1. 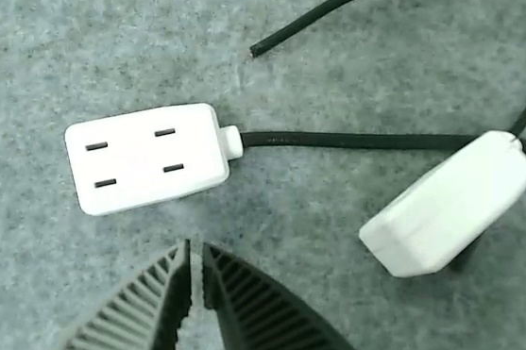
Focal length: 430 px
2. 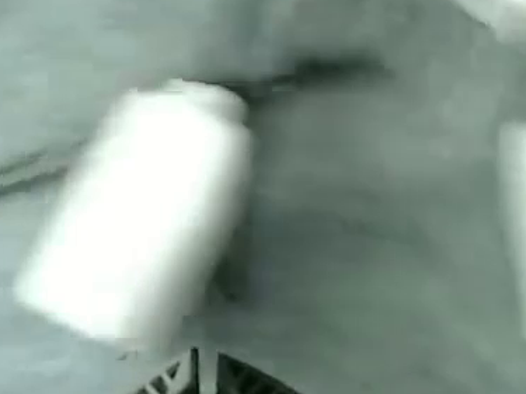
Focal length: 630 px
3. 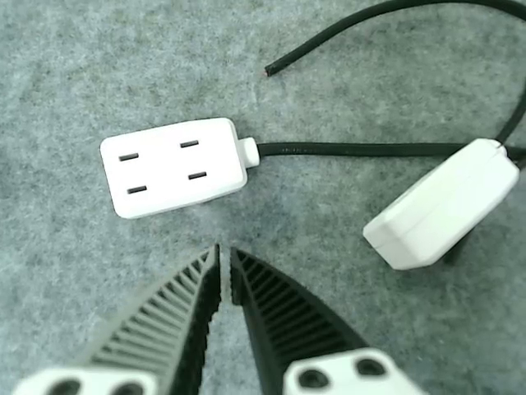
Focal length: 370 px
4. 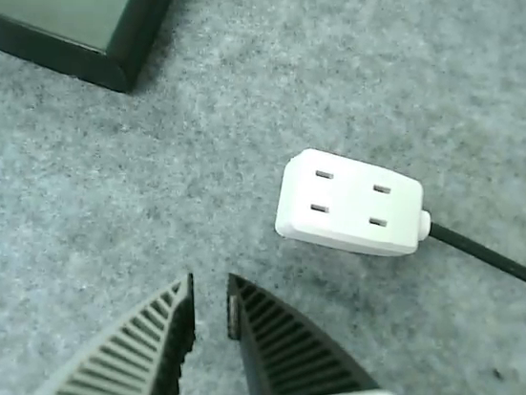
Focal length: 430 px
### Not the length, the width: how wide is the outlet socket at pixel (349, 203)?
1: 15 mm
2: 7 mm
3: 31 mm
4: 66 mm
3

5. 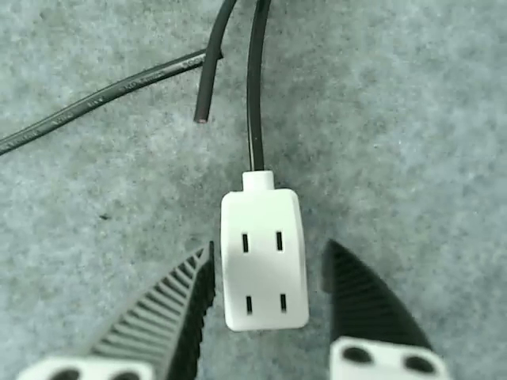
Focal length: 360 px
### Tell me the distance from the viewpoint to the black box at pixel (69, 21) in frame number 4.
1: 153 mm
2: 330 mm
1

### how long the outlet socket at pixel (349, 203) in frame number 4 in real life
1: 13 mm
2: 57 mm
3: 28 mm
2

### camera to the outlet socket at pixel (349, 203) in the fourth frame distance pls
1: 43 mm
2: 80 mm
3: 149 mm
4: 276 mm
3

